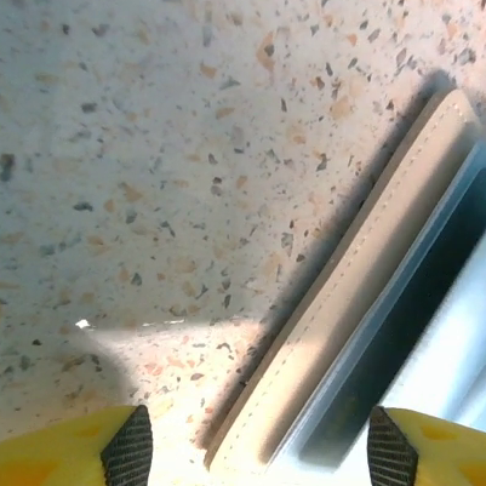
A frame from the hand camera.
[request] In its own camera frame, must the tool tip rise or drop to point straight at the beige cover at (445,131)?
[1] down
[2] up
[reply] 2
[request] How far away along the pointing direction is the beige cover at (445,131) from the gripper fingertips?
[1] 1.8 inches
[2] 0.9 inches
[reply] 1
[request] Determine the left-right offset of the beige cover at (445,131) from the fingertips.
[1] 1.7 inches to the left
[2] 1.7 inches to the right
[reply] 2
